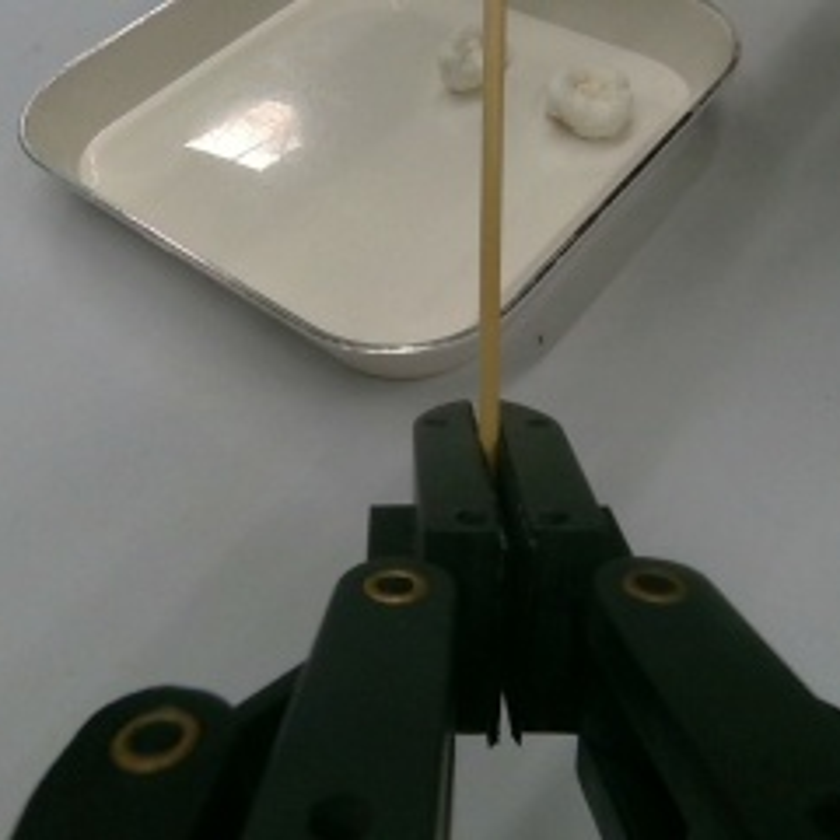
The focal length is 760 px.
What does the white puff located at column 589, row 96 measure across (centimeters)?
roughly 2.1 cm
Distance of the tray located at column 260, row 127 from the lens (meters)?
About 0.214 m from the camera.
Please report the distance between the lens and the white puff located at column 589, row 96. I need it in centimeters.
It's roughly 19.3 cm from the lens.
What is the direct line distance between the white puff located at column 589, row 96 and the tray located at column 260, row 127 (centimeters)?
Around 9.0 cm.
